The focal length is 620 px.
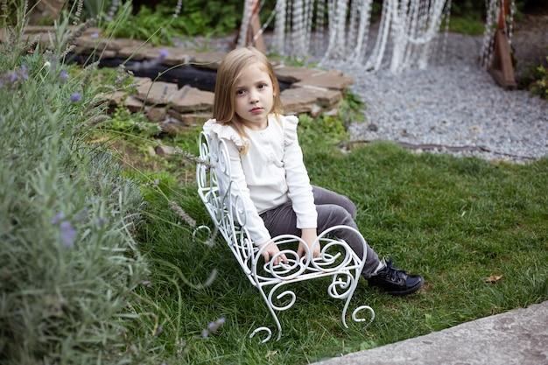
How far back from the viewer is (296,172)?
9.09 ft

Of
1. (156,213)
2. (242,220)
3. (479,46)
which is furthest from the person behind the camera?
(479,46)

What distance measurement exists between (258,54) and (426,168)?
202 cm

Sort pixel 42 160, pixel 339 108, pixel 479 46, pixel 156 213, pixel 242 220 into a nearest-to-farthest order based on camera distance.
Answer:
pixel 42 160
pixel 242 220
pixel 156 213
pixel 339 108
pixel 479 46

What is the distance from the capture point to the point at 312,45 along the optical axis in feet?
27.4

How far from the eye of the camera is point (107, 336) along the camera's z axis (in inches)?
68.3

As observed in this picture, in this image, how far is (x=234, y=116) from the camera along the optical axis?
9.06 feet

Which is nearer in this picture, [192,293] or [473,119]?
[192,293]

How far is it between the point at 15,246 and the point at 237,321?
116 cm

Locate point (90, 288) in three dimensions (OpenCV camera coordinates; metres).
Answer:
(-0.53, 0.31, 1.79)

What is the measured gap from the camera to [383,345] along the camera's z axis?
2.40 m

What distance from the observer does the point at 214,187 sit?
3055 mm

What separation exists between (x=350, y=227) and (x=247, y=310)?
1.90 feet

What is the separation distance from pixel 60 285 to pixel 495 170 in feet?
11.1

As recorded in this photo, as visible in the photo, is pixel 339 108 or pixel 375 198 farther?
pixel 339 108

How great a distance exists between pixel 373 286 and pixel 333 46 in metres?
5.33

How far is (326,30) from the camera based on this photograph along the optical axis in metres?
9.31

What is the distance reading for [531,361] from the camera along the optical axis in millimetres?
2105

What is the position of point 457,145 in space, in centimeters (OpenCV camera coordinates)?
(145, -29, 488)

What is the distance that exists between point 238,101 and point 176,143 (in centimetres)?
182

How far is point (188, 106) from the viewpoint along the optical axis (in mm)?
4551

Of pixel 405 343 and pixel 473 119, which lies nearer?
pixel 405 343

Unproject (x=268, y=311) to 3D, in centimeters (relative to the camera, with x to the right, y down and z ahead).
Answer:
(-2, 55, 266)
